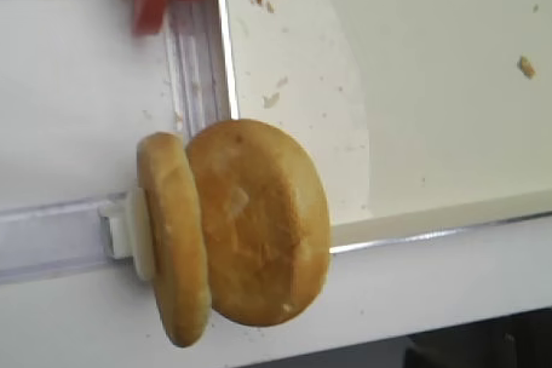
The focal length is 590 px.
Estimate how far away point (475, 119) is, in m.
0.334
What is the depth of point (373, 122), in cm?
32.1
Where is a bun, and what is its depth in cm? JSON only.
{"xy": [260, 190], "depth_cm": 23.9}
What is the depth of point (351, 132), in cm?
31.9
